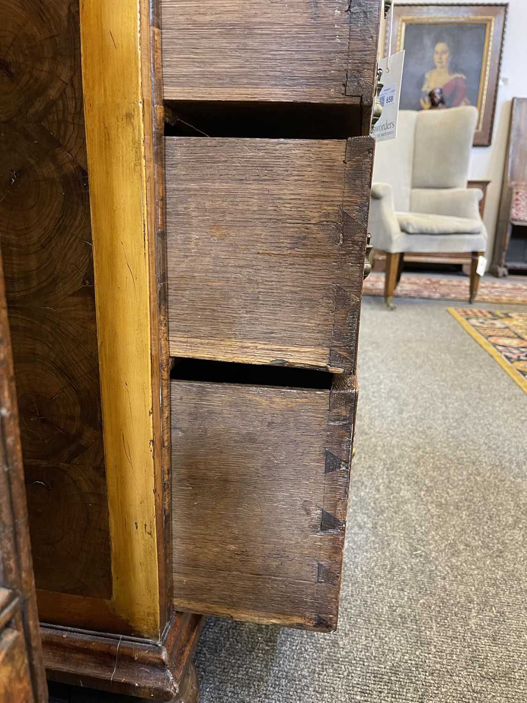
Operator: Is the cream upholstered armchair at (426, 192)'s width under 1.1 feet?
Robot: No
Operator: Work out how far the cream upholstered armchair at (426, 192) is from the camera's viewpoint. Use a full sentence.
Robot: Along the camera's viewing axis, the cream upholstered armchair at (426, 192) is 13.5 feet out.
Operator: In the real world, how long is the cream upholstered armchair at (426, 192)? Use a full sentence.
Robot: The maximum extent of the cream upholstered armchair at (426, 192) is roughly 3.7 feet.
Operator: Depth estimate for the armchair cushion at (437, 223), please. Tell me briefly.
Robot: The depth at the armchair cushion at (437, 223) is 11.7 feet.
